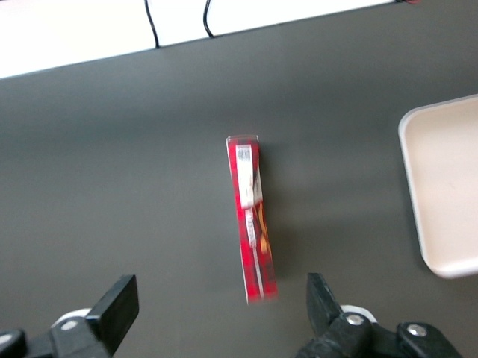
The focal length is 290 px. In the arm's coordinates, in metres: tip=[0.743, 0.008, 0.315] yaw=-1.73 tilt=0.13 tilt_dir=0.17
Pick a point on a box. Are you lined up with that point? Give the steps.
Box: pixel (252, 216)
Going straight down, the gripper lands at: (237, 216)
Error right in the image ≈ 0.019 m
Error up in the image ≈ 0.000 m
Image right, in the arm's axes = (cos(yaw), sin(yaw)) = (cos(-1.73), sin(-1.73)) = (-0.159, -0.987)
Image up, in the arm's axes = (-sin(yaw), cos(yaw)) = (0.987, -0.159)
Move = error right × image right + error up × image up = 0.019 × (-0.159, -0.987) + 0.000 × (0.987, -0.159) = (-0.003, -0.019) m
Goal = tip + move = (0.743, 0.008) + (-0.003, -0.019) = (0.740, -0.011) m
Distance to move = √((-0.003)² + (-0.019)²) = 0.019 m
Lined up (within 0.02 m)? 0.019 < 0.02, so yes
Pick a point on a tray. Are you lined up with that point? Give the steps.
Tray: pixel (441, 186)
Going straight down, the gripper lands at: (237, 216)
Error right in the image ≈ 0.318 m
Error up in the image ≈ 0.031 m
Image right, in the arm's axes = (cos(yaw), sin(yaw)) = (cos(-1.73), sin(-1.73)) = (-0.159, -0.987)
Image up, in the arm's axes = (-sin(yaw), cos(yaw)) = (0.987, -0.159)
Move = error right × image right + error up × image up = 0.318 × (-0.159, -0.987) + 0.031 × (0.987, -0.159) = (-0.020, -0.319) m
Goal = tip + move = (0.743, 0.008) + (-0.020, -0.319) = (0.723, -0.311) m
Distance to move = √((-0.020)² + (-0.319)²) = 0.320 m
Lined up (within 0.02 m)? 0.320 ≥ 0.02, so no
